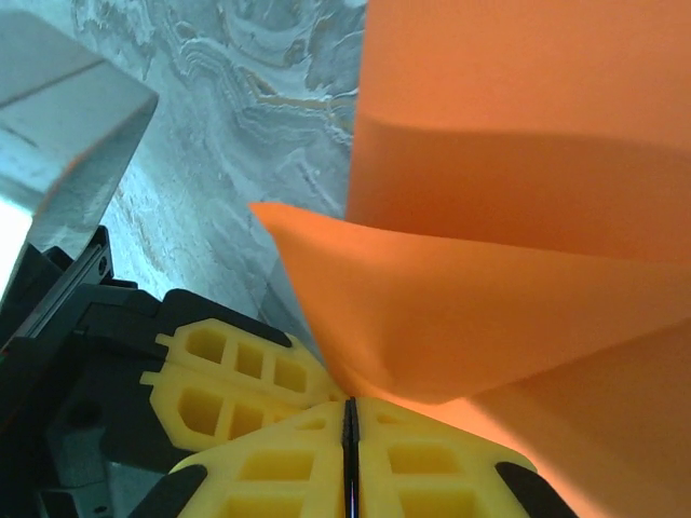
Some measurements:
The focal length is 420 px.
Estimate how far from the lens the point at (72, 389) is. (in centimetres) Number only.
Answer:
9.0
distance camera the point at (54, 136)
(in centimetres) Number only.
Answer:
5.5
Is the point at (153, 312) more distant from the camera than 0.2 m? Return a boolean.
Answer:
false
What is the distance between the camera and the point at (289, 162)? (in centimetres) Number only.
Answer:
13.1
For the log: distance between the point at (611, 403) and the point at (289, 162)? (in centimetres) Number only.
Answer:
10.3
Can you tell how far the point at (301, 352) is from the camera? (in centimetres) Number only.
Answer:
12.8
